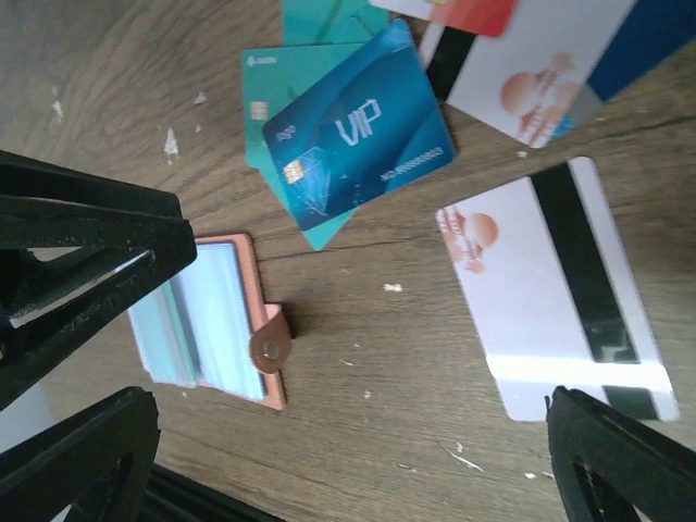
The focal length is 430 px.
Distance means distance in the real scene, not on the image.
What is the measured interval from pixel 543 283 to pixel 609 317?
0.022m

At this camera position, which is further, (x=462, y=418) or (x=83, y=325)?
(x=462, y=418)

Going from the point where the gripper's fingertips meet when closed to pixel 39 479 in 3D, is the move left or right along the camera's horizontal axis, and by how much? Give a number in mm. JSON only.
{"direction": "left", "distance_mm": 46}

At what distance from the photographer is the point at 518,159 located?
0.138 metres

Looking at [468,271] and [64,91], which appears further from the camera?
[64,91]

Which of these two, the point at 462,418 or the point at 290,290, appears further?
the point at 290,290

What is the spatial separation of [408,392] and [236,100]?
0.537 ft

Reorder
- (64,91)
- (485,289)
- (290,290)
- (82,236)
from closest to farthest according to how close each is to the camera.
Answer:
(82,236) < (485,289) < (290,290) < (64,91)

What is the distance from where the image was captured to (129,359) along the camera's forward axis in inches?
14.95

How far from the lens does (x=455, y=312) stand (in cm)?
16.6

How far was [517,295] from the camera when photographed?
148 mm

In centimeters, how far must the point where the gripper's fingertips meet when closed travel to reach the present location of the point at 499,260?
8.3

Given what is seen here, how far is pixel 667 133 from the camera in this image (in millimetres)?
113

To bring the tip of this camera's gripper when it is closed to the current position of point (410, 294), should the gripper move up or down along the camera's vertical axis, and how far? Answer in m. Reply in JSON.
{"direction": "up", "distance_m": 0.021}

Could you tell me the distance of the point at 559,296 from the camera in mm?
140

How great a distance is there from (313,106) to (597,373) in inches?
5.79

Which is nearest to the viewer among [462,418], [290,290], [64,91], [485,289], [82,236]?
[82,236]

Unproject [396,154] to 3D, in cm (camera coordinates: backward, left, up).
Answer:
(-16.2, -1.9, 4.0)

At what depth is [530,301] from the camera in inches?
5.76

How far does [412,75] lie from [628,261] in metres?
0.092

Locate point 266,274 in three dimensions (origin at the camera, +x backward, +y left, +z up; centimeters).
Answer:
(-23.1, 4.3, -0.7)

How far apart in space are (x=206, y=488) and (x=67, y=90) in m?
0.337

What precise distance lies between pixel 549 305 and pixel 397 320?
0.063 meters

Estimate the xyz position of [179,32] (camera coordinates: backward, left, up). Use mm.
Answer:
(-225, 89, 123)

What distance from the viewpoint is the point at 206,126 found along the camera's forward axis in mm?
232

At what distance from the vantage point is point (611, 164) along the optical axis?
0.400ft

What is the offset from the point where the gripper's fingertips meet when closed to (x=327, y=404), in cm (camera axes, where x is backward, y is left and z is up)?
(-13.2, 1.1, -4.2)
